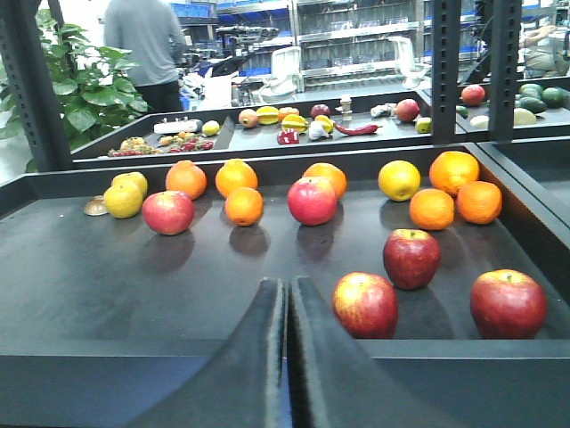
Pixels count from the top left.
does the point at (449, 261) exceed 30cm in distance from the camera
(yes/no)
yes
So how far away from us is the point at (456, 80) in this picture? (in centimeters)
roughly 102cm
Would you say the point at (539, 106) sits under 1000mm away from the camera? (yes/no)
no
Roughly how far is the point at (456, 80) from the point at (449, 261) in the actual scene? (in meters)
roughly 0.53m
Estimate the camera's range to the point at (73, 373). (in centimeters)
roughly 47cm
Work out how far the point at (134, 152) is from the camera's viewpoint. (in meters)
roughly 1.52m
